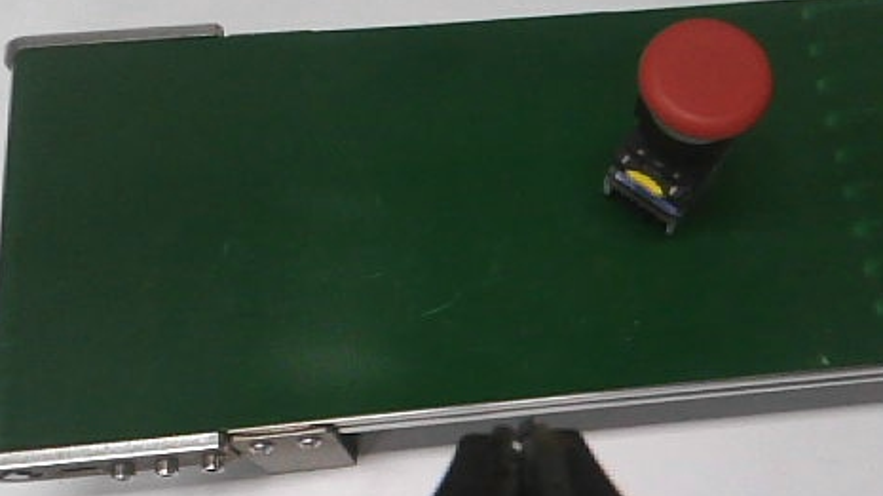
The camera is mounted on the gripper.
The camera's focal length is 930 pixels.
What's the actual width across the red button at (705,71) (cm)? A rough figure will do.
That'd be about 4 cm.
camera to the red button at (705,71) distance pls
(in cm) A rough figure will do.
It's 26 cm away.
